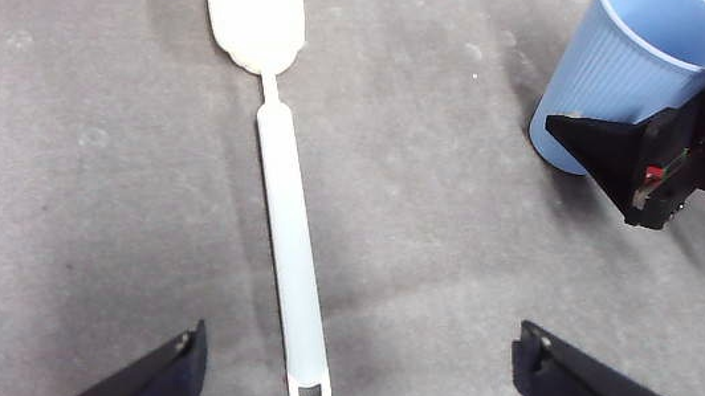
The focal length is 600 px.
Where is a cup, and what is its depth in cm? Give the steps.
Pixel: (639, 74)
Opposite edges: (567, 48), (678, 105)
Apparent size = sqrt((678 - 567)^2 + (105 - 48)^2) = 125 px
Actual size ≈ 6.6 cm
Depth = focal length * actual size / apparent size = 600 * 6.6 / 125 = 31.7 cm
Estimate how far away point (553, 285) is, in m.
0.354
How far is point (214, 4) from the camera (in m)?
0.335
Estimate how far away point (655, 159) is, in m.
0.297
